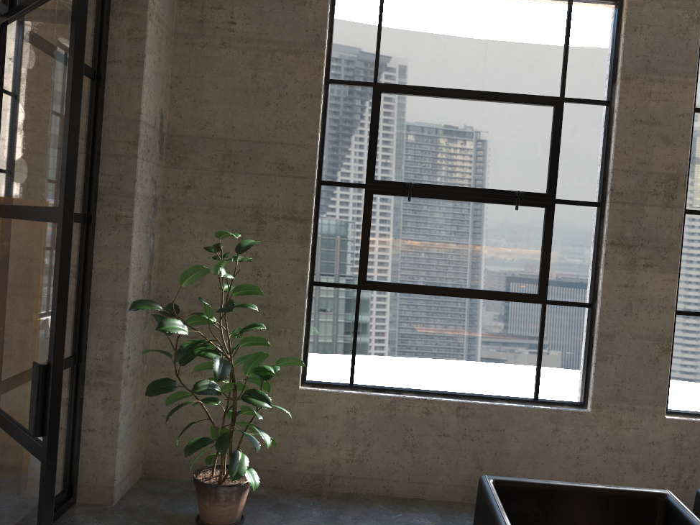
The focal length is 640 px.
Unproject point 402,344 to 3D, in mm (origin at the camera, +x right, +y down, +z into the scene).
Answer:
(329, 512, 3966)

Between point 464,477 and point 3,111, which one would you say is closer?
point 3,111

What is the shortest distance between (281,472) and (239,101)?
2275mm

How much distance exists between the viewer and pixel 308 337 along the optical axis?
3947 mm

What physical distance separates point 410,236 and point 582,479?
1.82 meters

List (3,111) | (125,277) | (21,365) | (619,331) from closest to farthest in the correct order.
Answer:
(21,365) < (3,111) < (125,277) < (619,331)

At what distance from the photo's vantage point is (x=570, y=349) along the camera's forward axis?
3952 millimetres

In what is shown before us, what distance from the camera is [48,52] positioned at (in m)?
2.13

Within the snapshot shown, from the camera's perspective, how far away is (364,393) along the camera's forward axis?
3.91 meters

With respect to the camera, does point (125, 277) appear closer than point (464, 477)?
Yes

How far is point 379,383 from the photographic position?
13.0 feet

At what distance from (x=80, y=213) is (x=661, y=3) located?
3.55 meters

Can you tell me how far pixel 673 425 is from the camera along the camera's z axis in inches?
153

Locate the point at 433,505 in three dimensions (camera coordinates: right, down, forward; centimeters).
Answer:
(50, 146, 383)

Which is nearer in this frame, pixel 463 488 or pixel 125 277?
pixel 125 277

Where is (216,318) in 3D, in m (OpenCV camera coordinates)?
(-0.81, 0.34, 3.91)

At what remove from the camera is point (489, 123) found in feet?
12.8

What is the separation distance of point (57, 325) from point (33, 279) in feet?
0.93

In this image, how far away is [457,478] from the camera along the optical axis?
3.91 meters

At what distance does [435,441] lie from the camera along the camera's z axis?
3.91 metres

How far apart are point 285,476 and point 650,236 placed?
2.66 meters

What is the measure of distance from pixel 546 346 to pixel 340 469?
1484mm

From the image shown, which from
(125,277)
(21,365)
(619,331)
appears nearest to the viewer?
(21,365)
